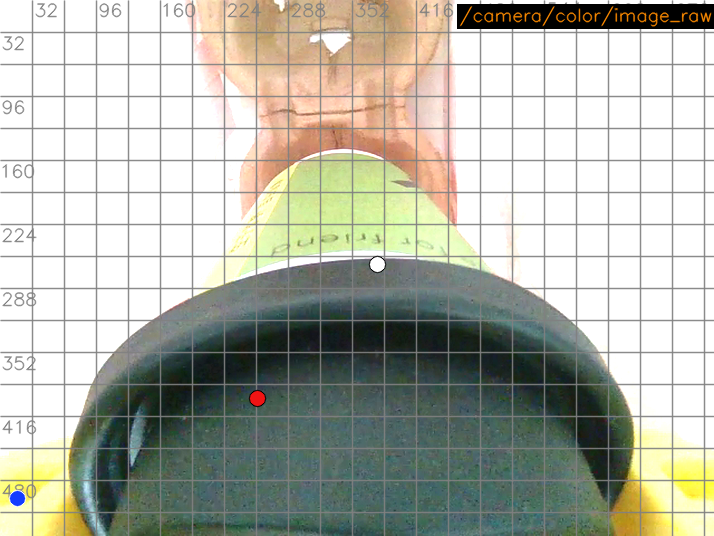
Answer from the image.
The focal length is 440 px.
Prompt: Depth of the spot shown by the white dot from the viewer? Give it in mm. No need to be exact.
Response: 68 mm

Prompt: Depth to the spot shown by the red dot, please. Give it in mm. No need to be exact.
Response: 65 mm

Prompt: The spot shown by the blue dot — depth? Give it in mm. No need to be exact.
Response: 66 mm

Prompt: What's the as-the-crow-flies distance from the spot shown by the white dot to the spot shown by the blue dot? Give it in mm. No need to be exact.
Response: 66 mm

